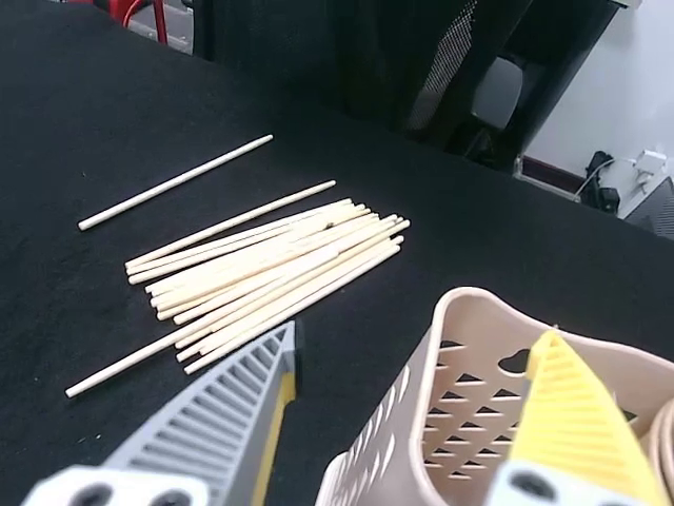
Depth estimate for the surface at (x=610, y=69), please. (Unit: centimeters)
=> 140.6
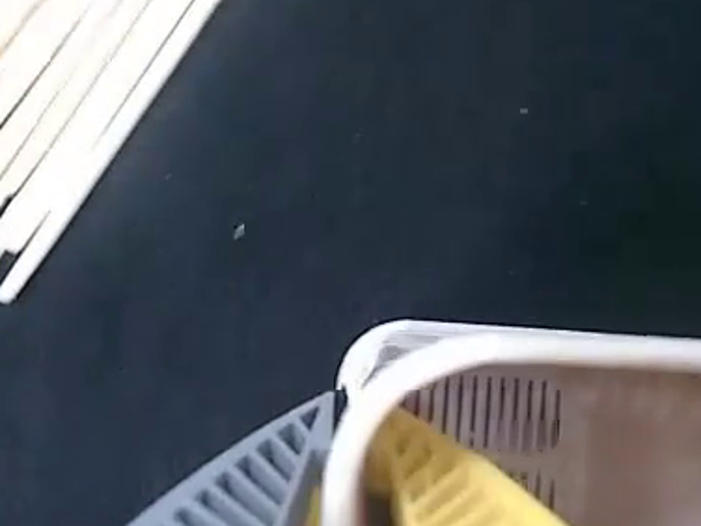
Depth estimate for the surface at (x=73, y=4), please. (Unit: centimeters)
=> 29.0
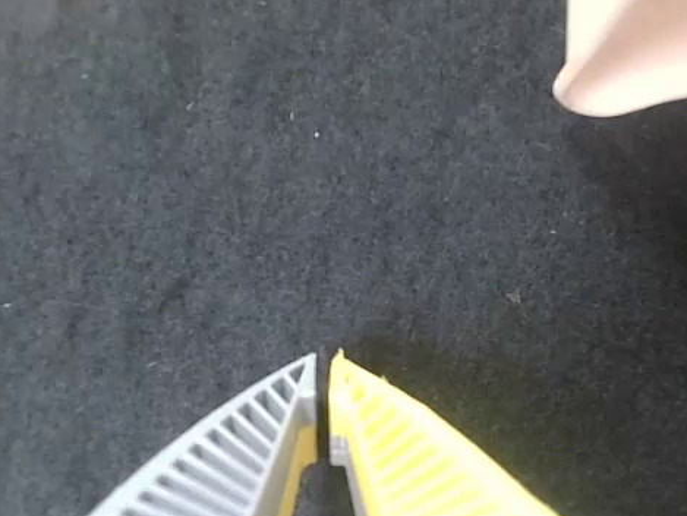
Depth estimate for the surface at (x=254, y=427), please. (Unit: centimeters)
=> 11.2
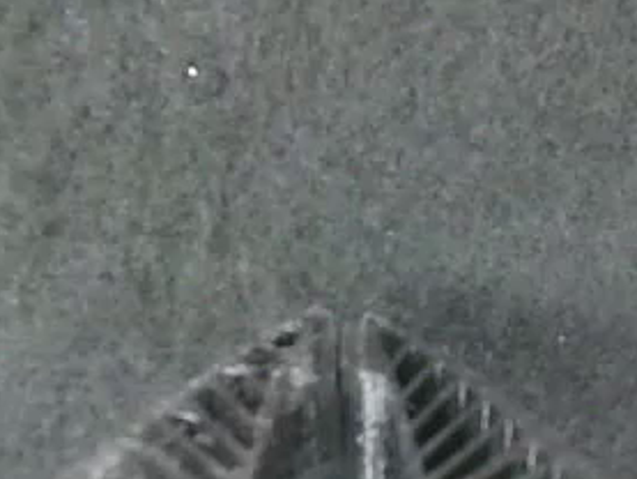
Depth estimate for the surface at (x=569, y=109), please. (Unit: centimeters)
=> 16.6
